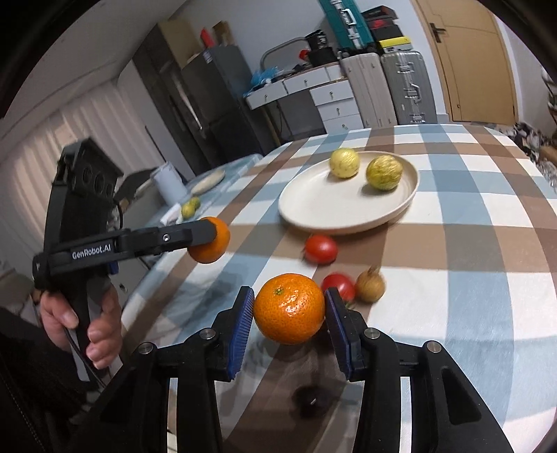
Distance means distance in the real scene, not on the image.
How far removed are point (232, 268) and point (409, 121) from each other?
1954 mm

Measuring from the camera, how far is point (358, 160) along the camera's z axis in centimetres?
31.5

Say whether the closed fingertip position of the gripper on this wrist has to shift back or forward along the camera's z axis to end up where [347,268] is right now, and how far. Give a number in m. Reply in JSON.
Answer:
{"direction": "forward", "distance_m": 0.076}

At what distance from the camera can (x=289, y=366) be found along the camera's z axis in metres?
0.15

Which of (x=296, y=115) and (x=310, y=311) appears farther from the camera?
(x=296, y=115)

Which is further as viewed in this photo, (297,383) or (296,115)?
(296,115)

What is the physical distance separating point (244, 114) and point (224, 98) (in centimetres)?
31.1

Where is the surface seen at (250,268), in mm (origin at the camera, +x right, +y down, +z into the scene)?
(-46, 34, 264)

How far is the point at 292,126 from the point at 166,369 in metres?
2.78

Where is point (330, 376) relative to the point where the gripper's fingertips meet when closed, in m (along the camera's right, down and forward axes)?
(0.030, 0.064, 0.004)

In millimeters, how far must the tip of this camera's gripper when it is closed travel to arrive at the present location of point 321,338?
60

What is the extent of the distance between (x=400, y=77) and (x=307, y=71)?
2.752 feet

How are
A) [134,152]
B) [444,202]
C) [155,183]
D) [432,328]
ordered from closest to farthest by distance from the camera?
[432,328] < [444,202] < [155,183] < [134,152]

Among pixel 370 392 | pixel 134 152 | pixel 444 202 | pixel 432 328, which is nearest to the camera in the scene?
pixel 370 392

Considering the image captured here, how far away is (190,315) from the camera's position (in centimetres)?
23.9

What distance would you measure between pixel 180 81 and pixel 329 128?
1.94 metres

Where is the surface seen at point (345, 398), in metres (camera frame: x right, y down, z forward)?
(0.040, 0.110, 0.116)

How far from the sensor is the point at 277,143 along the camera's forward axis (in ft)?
7.97

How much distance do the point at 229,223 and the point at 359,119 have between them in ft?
6.06

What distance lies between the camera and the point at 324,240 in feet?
0.70

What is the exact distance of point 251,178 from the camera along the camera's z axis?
0.53 meters

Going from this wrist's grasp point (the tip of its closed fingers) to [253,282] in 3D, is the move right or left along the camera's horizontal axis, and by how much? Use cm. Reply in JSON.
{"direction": "left", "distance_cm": 4.1}

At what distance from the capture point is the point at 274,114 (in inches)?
90.10

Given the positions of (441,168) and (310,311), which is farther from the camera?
(441,168)

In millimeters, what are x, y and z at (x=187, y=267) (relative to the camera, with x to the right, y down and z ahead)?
(-168, 44, 329)

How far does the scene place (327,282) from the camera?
0.17 metres

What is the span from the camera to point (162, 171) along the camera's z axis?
3.326 feet
